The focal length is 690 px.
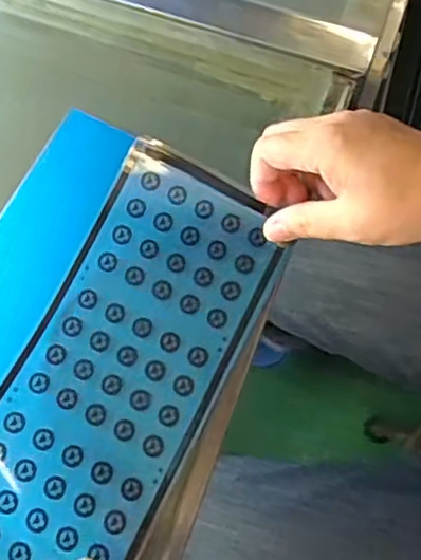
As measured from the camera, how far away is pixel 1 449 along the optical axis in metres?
0.379

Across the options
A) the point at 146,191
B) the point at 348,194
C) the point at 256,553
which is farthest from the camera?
the point at 256,553

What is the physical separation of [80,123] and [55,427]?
19.1 centimetres

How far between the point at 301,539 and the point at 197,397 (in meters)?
0.195

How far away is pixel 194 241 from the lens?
42.0cm

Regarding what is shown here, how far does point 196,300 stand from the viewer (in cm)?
41.7

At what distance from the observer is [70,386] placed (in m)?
0.402

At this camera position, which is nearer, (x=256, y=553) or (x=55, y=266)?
(x=55, y=266)

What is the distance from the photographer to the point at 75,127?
1.454 feet

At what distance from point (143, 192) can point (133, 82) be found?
94 mm

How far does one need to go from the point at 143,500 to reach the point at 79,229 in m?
0.167

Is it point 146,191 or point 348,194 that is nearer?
point 348,194

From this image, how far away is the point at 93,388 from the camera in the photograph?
1.322ft

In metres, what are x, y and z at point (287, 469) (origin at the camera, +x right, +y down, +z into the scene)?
(0.061, 0.151, 0.582)

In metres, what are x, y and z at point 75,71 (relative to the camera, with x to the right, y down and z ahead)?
(-0.093, -0.144, 0.461)

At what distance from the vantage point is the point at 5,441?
1.255 feet

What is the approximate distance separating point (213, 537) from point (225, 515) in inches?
0.72

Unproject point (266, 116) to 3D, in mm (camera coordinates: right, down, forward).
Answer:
(36, -109, 452)

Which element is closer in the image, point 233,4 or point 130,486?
point 130,486

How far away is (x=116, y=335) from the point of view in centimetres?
41.1

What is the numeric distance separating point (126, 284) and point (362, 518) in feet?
0.874

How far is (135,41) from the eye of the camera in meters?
0.465

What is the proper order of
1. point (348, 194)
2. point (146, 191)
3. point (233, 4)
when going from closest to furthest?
1. point (348, 194)
2. point (146, 191)
3. point (233, 4)
